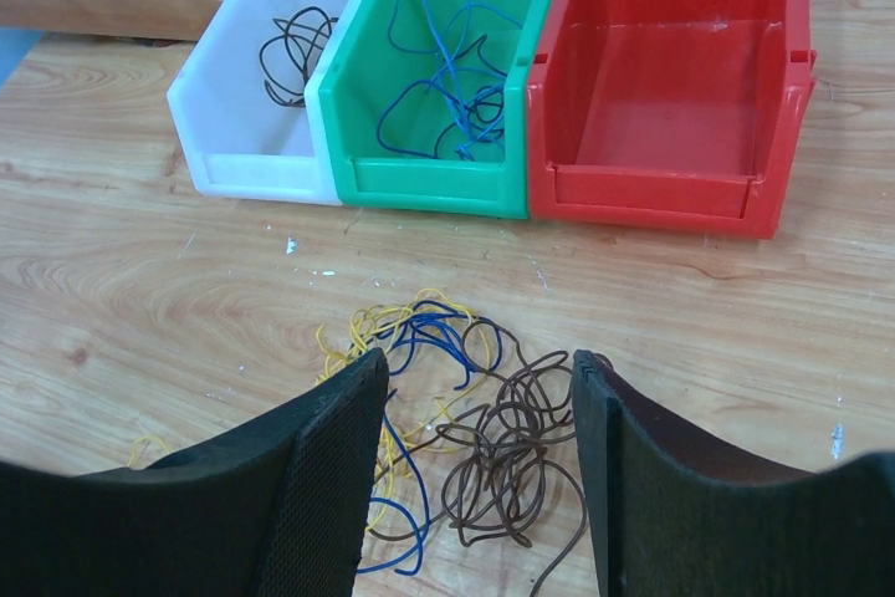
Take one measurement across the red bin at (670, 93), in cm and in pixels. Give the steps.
Real span: about 12.0 cm
Edge pixels: (527, 119), (801, 119)
Span in pixels = 801 - 527 = 274 px
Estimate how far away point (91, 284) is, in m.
0.404
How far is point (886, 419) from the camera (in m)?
0.226
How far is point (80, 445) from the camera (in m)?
0.341
